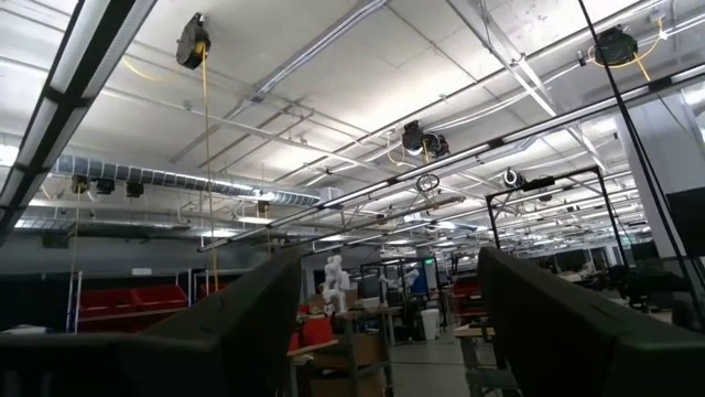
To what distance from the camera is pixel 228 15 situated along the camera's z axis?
228.1cm

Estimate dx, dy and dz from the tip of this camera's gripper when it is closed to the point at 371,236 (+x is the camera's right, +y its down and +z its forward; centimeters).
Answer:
(25.4, 51.5, 522.2)

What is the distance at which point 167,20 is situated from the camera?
2244 millimetres

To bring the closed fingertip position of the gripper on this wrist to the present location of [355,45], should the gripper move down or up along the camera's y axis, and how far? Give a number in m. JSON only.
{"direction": "up", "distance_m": 1.189}

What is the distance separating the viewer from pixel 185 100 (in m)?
3.024

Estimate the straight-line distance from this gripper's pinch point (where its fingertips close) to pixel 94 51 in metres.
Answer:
1.924

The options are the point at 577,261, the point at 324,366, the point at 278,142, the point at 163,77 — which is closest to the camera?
the point at 163,77

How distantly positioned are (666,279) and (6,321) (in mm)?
5373

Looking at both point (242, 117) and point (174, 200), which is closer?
point (242, 117)

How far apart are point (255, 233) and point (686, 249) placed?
4.537 meters

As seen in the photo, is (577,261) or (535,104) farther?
(535,104)

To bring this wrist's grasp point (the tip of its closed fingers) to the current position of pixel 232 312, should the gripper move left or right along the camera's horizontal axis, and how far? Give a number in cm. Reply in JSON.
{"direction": "left", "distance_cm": 3.3}

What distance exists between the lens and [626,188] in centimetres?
420.4

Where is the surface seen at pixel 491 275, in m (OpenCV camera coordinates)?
(0.037, 0.020, 0.096)

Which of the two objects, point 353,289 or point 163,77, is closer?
point 163,77

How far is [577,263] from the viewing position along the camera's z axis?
3231 mm

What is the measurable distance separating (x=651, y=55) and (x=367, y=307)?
135.45 inches

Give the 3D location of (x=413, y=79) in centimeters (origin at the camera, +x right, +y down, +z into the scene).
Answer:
(53.1, -107.6, 317.3)

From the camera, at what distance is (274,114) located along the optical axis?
11.262 ft

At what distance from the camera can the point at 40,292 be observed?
11.498 feet

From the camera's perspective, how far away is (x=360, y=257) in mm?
5423

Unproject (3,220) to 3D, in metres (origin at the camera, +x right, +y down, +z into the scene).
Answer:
(-3.316, 0.182, 3.342)

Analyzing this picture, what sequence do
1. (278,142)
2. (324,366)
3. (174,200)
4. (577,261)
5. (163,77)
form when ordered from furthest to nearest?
(174,200), (278,142), (324,366), (577,261), (163,77)

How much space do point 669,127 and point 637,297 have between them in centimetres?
200.0

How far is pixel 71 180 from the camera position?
3.683m

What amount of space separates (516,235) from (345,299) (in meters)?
2.278

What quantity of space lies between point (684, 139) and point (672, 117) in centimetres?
22.8
